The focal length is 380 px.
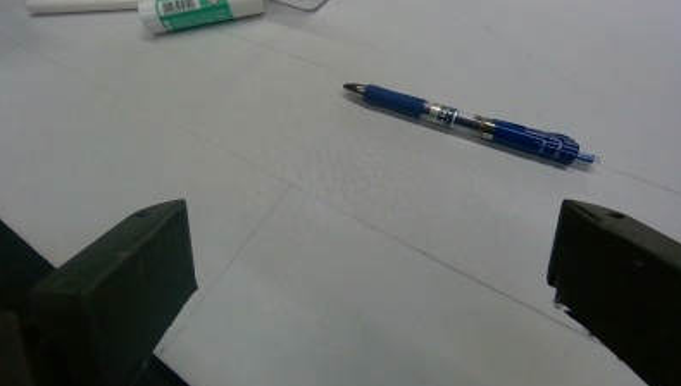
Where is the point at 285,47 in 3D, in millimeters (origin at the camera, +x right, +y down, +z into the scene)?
(-42, -111, 284)

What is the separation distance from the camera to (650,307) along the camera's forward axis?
0.069 metres

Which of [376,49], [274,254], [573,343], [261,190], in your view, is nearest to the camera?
[573,343]

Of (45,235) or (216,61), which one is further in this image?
(216,61)

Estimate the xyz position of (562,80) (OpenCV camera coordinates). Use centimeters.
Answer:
(14.3, -7.3, 24.1)

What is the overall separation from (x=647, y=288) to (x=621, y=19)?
0.278 meters

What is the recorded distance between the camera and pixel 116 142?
0.251m

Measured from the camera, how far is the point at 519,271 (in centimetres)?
18.1

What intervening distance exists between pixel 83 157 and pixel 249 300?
160mm

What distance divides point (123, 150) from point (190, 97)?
0.058 meters

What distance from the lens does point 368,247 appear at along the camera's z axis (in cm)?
19.5

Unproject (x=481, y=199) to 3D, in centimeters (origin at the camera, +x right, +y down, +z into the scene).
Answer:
(7.6, 0.3, 20.3)

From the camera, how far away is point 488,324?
0.170 m

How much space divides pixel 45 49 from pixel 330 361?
1.146ft

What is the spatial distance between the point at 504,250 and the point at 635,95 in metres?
0.139

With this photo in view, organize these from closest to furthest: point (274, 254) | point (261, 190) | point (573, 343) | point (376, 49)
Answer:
point (573, 343) → point (274, 254) → point (261, 190) → point (376, 49)

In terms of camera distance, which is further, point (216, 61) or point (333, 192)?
point (216, 61)

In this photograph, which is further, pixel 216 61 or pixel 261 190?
pixel 216 61

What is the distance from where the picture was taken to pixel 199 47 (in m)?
0.294

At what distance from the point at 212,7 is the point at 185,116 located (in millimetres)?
99

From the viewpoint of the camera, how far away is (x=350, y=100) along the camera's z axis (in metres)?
0.249

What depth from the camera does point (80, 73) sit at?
29.3 centimetres

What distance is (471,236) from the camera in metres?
0.193
